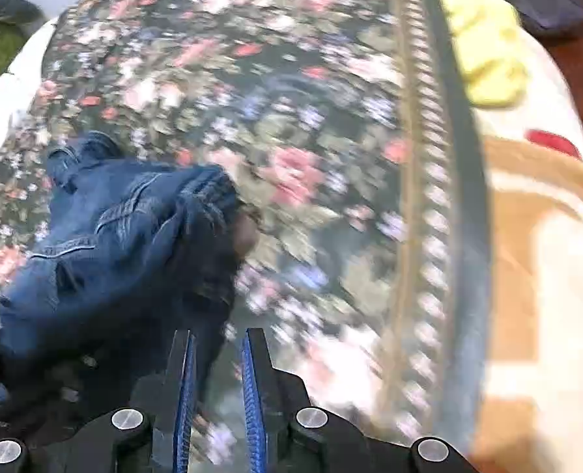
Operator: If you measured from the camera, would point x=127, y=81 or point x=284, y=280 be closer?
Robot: point x=284, y=280
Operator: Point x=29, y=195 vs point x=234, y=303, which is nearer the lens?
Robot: point x=234, y=303
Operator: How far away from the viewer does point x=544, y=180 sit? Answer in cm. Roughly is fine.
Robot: 26 cm
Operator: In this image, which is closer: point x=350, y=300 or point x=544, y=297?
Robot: point x=544, y=297
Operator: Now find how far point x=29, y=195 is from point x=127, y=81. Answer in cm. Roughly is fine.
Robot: 22 cm
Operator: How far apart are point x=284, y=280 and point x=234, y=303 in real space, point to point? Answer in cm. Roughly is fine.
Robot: 4 cm
